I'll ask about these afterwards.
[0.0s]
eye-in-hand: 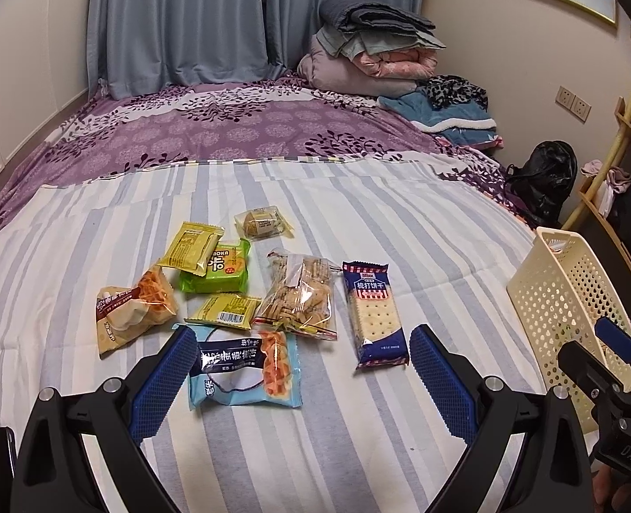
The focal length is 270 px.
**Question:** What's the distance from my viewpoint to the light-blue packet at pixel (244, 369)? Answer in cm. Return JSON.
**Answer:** {"estimate_cm": 20.4}

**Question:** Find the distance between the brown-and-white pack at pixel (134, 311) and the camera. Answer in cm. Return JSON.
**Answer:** {"estimate_cm": 19.8}

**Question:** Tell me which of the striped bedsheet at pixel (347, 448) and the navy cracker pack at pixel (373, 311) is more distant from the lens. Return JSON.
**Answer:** {"estimate": "navy cracker pack"}

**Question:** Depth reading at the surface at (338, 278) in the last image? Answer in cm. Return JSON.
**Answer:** {"estimate_cm": 30.3}

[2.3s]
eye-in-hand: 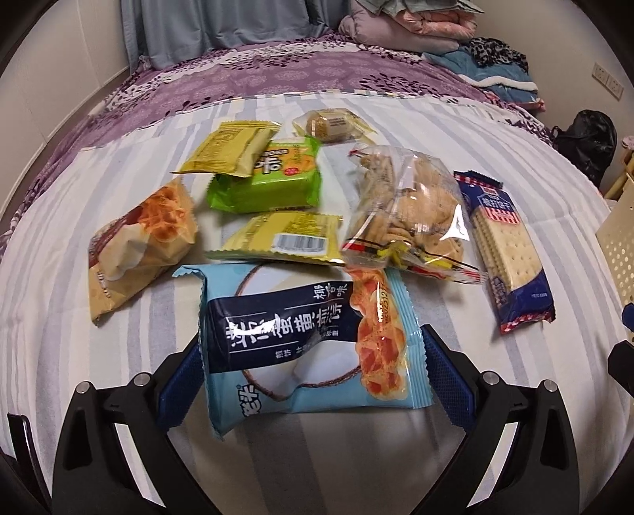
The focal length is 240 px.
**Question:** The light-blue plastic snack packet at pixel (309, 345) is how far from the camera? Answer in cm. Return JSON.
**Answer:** {"estimate_cm": 8.7}

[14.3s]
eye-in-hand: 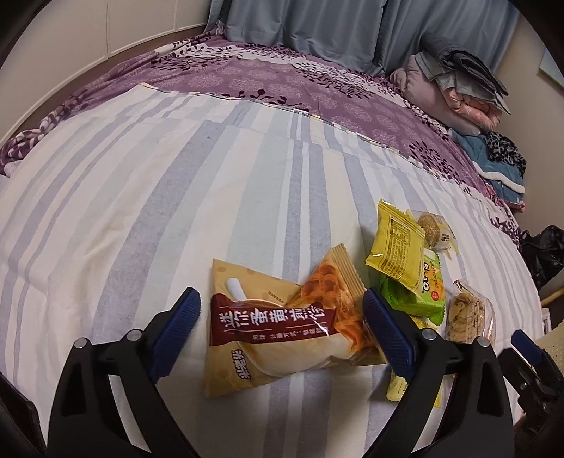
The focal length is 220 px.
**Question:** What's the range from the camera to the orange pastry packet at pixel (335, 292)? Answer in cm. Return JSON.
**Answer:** {"estimate_cm": 11.6}

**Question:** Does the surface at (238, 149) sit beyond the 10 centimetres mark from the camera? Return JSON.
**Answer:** {"estimate": true}

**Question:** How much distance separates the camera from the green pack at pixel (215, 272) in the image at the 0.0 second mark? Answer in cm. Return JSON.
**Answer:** {"estimate_cm": 25.7}

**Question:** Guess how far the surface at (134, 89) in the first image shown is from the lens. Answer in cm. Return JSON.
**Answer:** {"estimate_cm": 90.4}

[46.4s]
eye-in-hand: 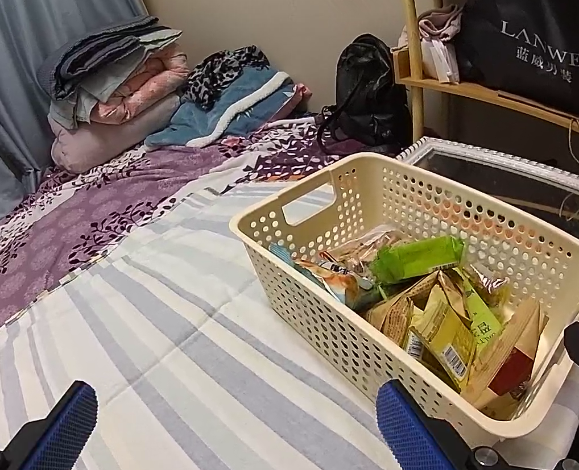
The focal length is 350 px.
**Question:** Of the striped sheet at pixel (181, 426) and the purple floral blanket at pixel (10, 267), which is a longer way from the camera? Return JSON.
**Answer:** {"estimate": "purple floral blanket"}

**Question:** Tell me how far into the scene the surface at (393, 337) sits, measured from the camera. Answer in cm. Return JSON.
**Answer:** {"estimate_cm": 23.0}

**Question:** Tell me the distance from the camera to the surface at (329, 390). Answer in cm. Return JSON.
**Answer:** {"estimate_cm": 26.2}

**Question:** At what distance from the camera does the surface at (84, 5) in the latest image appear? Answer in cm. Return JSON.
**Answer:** {"estimate_cm": 123.2}

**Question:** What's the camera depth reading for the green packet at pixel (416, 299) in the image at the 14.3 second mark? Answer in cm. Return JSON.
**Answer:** {"estimate_cm": 12.7}

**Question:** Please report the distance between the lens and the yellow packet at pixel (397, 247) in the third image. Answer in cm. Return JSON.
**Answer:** {"estimate_cm": 13.2}

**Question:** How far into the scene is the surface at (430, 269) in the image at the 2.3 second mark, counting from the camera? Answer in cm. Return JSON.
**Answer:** {"estimate_cm": 10.9}

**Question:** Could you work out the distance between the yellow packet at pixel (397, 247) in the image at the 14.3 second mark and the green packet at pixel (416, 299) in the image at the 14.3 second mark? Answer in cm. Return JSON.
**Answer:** {"estimate_cm": 4.2}

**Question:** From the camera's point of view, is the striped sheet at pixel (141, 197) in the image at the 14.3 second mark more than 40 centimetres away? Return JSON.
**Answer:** {"estimate": false}

